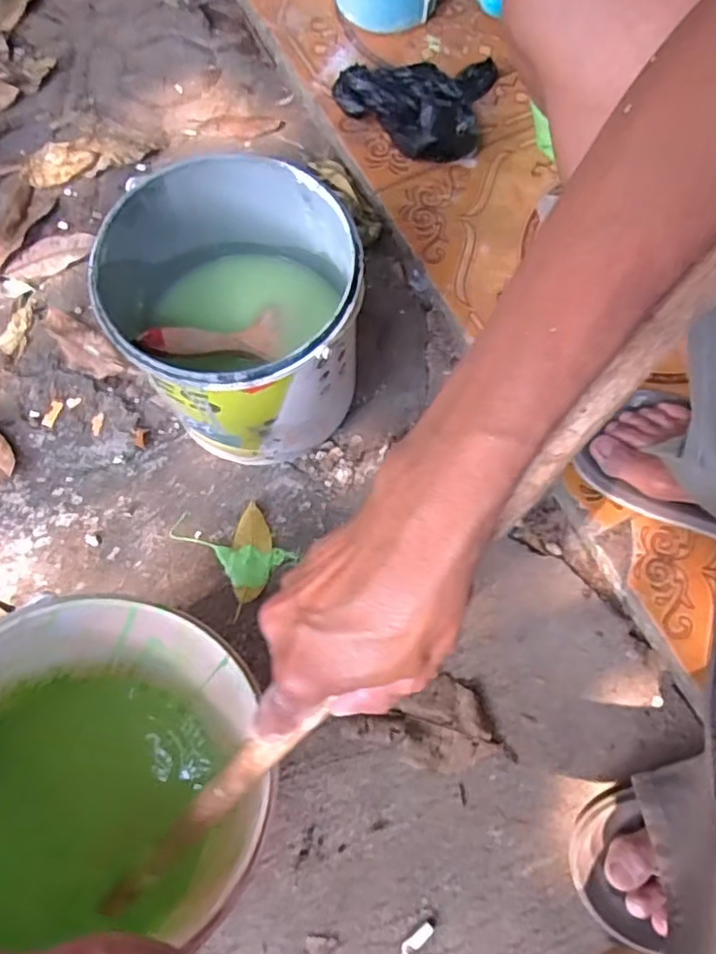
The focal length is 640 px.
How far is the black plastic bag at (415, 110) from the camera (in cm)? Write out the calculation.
Edge pixels: (332, 86), (498, 79)
True size ≈ 17.1 cm
Size in pixels = sqrt((498 - 332)^2 + (86 - 79)^2) = 166 px
Distance = focal length * true size / size in pixels = 640 * 17.1 / 166 = 65.9 cm
